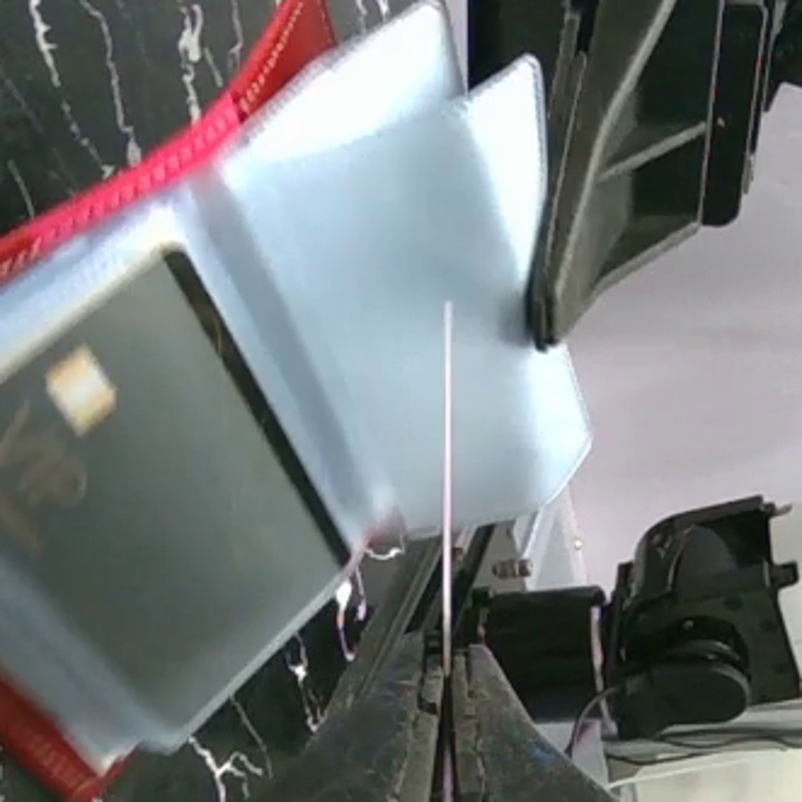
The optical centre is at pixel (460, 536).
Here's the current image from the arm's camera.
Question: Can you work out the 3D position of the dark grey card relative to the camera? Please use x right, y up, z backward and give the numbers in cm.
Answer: -5.7, 1.2, -17.6

